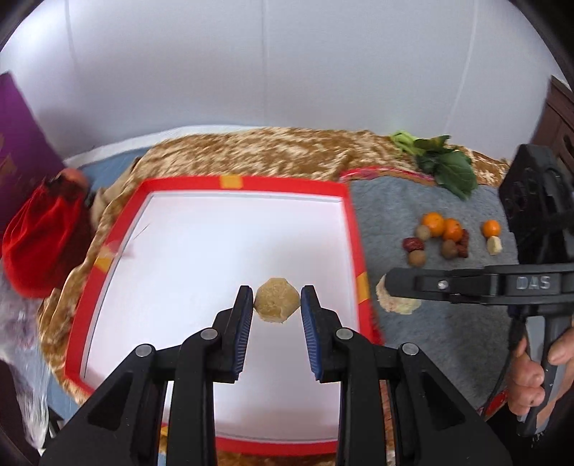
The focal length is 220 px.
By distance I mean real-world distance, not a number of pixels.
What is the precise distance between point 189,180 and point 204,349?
232 mm

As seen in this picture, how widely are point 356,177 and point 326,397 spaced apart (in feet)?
0.883

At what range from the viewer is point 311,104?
1.121ft

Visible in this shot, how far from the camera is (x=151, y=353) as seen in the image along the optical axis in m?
0.063

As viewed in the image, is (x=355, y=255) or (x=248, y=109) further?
(x=248, y=109)

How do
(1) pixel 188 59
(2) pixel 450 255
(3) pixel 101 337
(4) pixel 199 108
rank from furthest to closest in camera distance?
(4) pixel 199 108
(1) pixel 188 59
(2) pixel 450 255
(3) pixel 101 337

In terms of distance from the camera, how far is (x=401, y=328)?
0.171 metres

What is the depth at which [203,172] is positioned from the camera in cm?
29.4

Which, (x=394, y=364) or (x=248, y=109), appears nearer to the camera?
(x=394, y=364)

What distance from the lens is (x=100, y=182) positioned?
30.0 cm

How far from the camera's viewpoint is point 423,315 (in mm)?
180

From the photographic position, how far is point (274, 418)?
130 mm

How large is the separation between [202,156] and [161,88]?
0.173m

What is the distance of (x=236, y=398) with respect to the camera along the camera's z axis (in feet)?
0.456

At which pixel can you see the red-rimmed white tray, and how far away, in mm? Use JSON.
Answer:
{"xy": [248, 187], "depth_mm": 261}

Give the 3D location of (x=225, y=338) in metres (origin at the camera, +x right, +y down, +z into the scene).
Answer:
(-0.020, 0.041, 0.078)

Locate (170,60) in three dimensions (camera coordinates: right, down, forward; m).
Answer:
(-0.179, -0.297, 0.255)

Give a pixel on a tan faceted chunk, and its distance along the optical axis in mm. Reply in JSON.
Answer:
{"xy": [276, 301], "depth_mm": 116}

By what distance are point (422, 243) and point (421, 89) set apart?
12.16 inches

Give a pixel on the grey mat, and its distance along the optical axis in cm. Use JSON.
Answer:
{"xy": [441, 323], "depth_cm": 17.3}
